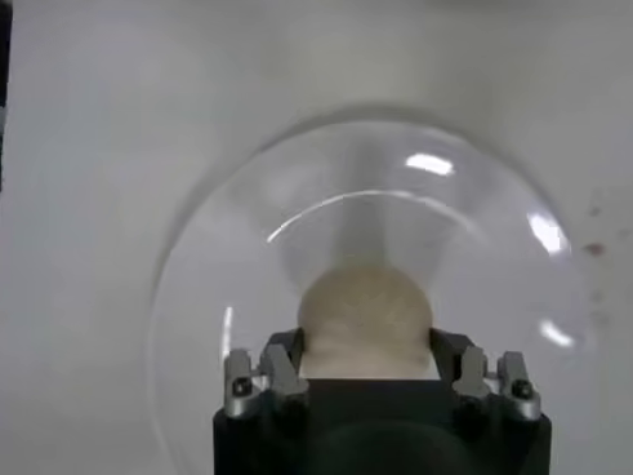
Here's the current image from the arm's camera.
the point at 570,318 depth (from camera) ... 12.1 inches
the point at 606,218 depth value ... 12.8 inches
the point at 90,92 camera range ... 12.0 inches
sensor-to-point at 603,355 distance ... 12.7 inches
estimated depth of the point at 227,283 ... 11.7 inches
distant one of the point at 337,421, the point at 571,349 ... the point at 571,349
